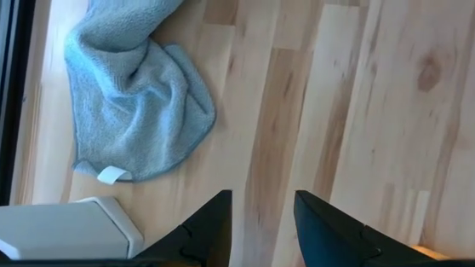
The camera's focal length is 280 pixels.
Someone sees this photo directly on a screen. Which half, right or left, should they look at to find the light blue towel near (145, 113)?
left
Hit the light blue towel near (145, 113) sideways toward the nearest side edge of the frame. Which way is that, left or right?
left
